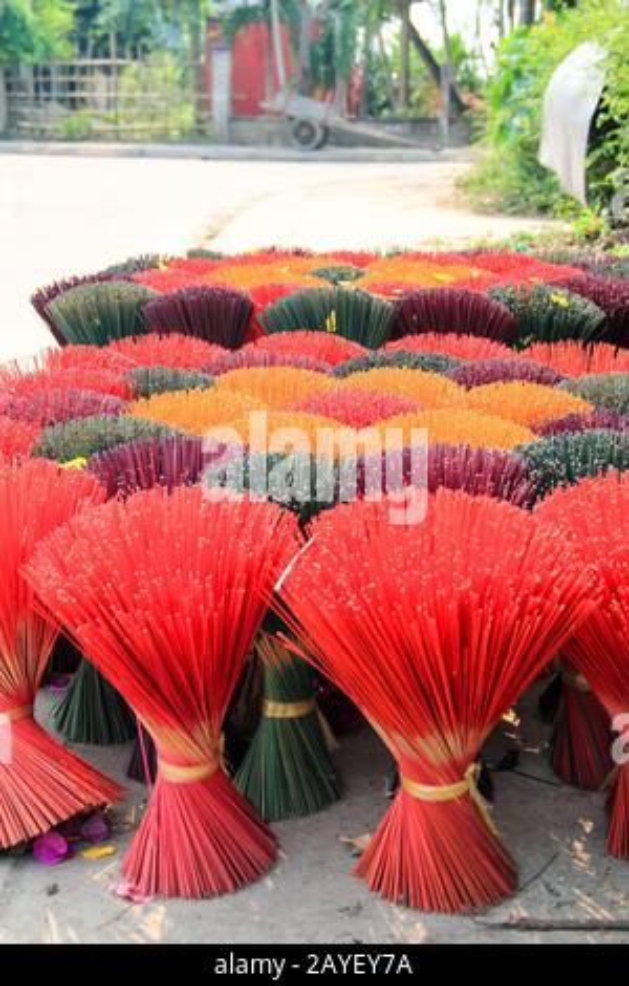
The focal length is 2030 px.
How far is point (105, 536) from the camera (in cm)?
200.8
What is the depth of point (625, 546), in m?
1.977
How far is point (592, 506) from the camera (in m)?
2.056
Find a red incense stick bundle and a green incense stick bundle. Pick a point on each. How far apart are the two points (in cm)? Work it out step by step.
Red incense stick bundle: at (435, 666), depth ≈ 189.1 cm
Green incense stick bundle: at (288, 743), depth ≈ 216.1 cm
Offset in the image plane ≈ 17.6 cm
Depth offset = 216.1 − 189.1 = 27.0 cm
Straight-line distance = √(offset in the image plane² + depth offset²) = √(17.6² + 27.0²) = 32.2 cm
